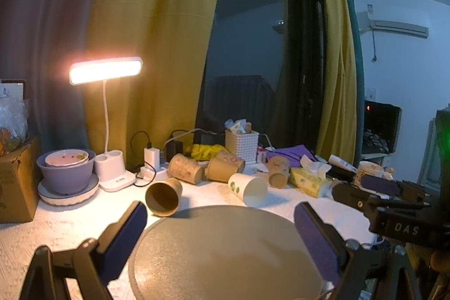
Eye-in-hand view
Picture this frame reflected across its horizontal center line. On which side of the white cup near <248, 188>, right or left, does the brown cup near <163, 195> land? left
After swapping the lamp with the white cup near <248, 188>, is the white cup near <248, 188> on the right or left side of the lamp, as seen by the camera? left
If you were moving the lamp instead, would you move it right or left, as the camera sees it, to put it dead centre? right
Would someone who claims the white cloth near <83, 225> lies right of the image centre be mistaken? yes
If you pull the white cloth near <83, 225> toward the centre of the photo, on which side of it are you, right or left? right
